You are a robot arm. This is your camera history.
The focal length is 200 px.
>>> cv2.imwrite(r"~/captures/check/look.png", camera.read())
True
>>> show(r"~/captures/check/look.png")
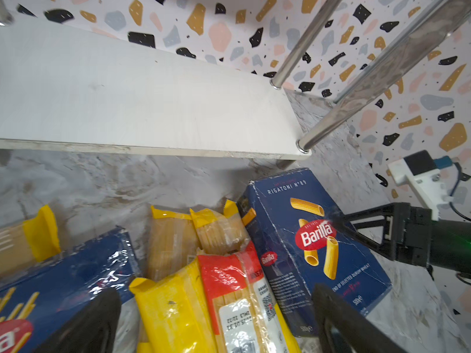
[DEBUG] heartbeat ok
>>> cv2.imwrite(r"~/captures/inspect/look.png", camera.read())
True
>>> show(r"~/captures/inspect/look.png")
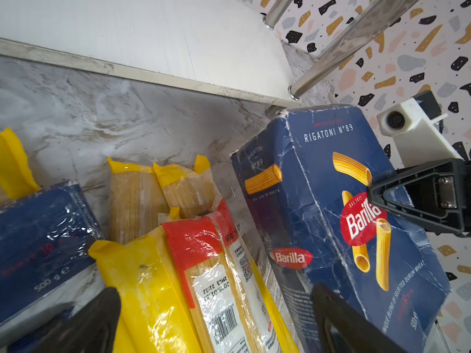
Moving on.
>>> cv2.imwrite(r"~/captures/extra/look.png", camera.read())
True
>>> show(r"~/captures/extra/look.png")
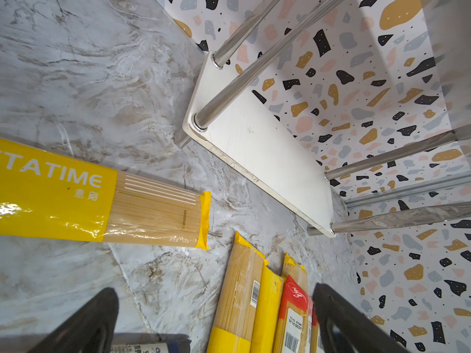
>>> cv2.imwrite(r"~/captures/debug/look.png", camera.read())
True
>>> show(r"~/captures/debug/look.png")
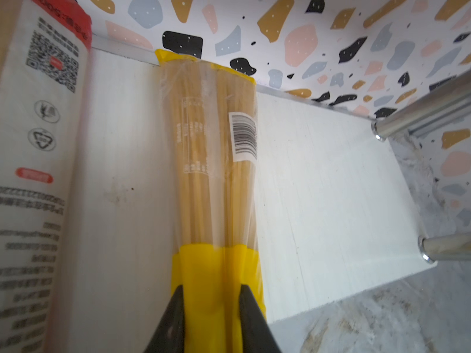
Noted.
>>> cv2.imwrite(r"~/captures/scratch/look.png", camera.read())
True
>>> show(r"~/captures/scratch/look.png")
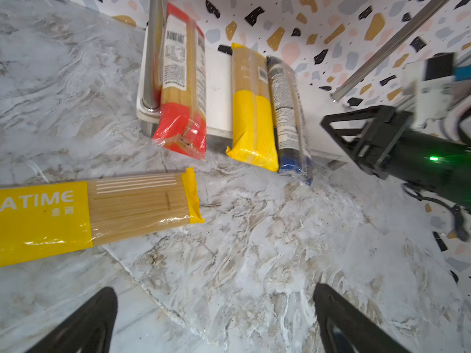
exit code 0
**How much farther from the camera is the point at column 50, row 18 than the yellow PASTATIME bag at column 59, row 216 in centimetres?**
13.7

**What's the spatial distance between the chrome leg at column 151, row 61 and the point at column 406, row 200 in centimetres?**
75.6

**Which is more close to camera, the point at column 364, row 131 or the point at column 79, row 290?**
point at column 79, row 290

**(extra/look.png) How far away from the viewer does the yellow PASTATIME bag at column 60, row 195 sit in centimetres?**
18.8

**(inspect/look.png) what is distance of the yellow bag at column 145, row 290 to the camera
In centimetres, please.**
16.2

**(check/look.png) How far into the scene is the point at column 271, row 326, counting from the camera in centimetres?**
23.3

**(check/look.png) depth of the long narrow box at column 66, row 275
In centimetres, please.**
17.2

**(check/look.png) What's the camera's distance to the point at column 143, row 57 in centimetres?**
31.9

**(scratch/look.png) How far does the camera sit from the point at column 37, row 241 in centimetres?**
20.0

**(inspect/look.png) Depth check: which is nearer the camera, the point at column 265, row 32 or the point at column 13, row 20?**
point at column 13, row 20

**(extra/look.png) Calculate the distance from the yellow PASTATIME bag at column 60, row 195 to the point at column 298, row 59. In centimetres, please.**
55.5

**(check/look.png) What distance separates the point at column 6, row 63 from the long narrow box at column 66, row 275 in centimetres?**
24.2

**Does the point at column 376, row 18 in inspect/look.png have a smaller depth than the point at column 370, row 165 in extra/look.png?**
Yes.

